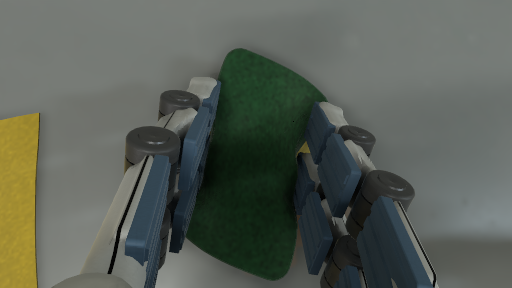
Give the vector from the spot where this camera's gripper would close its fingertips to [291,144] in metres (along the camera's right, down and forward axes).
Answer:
(0.016, -0.005, 0.013)

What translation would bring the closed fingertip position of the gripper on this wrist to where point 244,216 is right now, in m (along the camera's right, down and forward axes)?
(-0.006, 0.028, 0.003)

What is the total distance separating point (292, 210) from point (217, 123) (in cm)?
5.4

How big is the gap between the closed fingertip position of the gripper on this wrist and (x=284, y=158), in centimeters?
1.6

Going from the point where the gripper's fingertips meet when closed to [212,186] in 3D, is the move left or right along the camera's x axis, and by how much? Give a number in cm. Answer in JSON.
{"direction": "left", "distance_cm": 2.1}

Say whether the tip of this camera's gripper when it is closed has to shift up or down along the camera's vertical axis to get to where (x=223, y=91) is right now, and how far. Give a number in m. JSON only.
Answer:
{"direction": "up", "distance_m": 0.030}

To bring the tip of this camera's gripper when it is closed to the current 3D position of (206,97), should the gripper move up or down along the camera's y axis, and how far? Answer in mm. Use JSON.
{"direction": "up", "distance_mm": 23}

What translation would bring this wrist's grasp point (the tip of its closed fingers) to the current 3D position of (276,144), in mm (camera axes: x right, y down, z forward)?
(9, -5, 10)

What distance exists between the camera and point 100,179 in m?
0.18

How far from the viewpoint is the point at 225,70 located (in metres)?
0.16

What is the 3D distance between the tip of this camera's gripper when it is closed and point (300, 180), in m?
0.02

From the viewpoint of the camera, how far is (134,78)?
0.19 m

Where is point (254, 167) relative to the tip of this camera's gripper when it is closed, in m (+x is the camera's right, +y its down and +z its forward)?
(-0.002, 0.006, 0.007)

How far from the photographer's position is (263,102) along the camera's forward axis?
0.16m

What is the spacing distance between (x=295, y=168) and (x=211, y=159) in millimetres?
40

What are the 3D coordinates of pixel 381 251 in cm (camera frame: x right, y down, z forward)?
(3.2, 2.8, 8.6)

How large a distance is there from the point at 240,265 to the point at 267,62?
0.10 meters

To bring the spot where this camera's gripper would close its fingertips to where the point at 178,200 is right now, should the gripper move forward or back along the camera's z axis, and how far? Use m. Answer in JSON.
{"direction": "back", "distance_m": 0.023}

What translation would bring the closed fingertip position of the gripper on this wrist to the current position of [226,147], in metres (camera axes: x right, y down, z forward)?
(-0.015, -0.003, 0.007)

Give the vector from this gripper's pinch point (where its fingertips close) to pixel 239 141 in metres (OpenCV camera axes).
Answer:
(-0.009, -0.006, 0.007)
